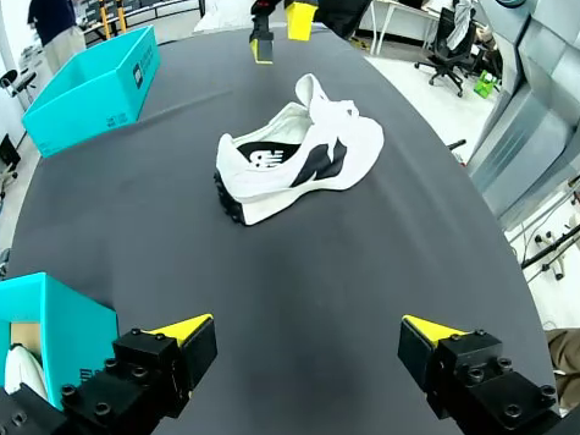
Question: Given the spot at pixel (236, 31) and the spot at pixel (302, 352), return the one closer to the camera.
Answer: the spot at pixel (302, 352)

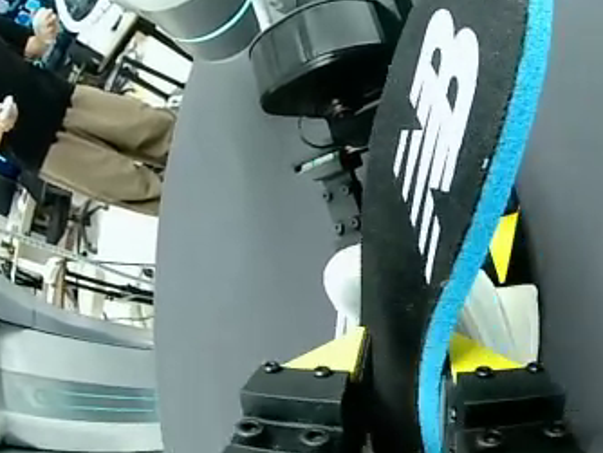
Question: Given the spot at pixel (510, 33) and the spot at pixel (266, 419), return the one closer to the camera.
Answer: the spot at pixel (510, 33)

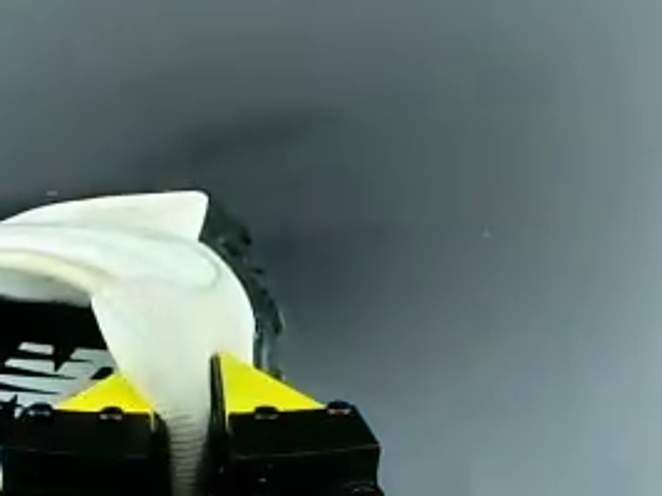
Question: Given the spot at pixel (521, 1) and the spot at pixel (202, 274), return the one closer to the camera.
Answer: the spot at pixel (202, 274)

